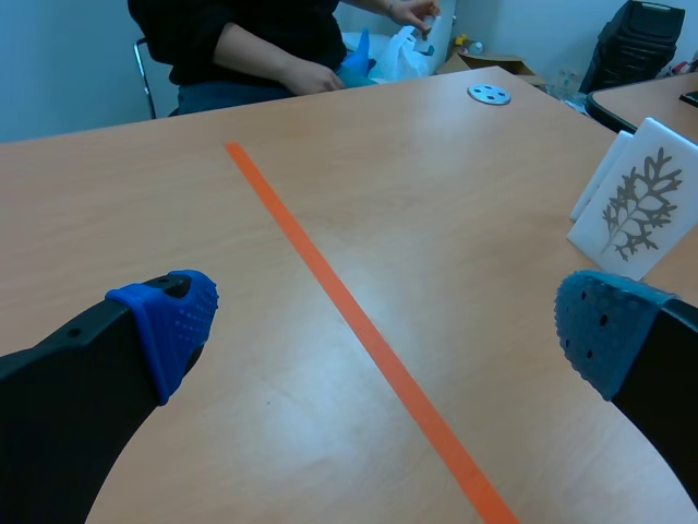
(1) From the point at (304, 260), how far is the point at (245, 186) in mm?
Solution: About 138 mm.
(2) Say how much deeper the point at (335, 203) sits than the point at (304, 260). Answer in mm.
Solution: About 69 mm.
(3) I want to know how far the point at (618, 47) is from the point at (335, 203). Answer in mm.
Solution: About 2111 mm.
(4) What's the range from the camera to the point at (377, 189) in mm?
Solution: About 527 mm.
(5) I need the actual distance from the point at (423, 266) to the point at (377, 189), not the on-screen one. Answer in mm.
Solution: About 135 mm.
(6) I want to know how far the point at (23, 383) is from the camera. Answer in mm.
Solution: About 61 mm.
